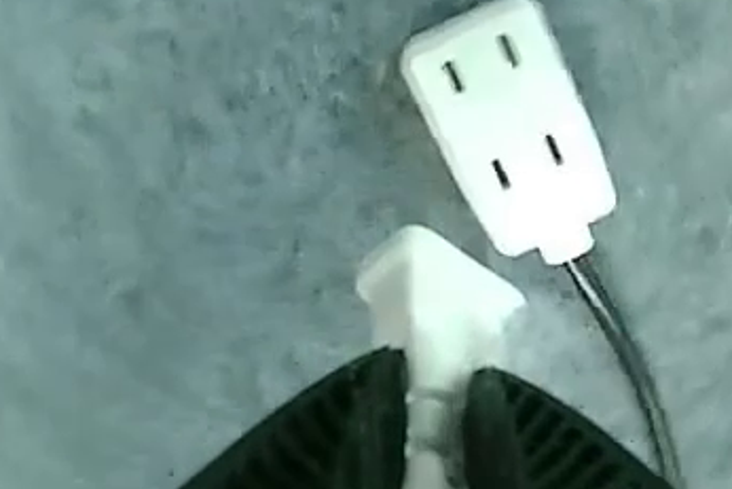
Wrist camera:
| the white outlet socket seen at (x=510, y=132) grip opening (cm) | 3.0 |
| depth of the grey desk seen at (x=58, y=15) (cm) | 19.5 |
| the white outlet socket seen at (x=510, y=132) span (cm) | 5.8 |
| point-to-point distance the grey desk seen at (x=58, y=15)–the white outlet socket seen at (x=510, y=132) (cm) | 9.6 |
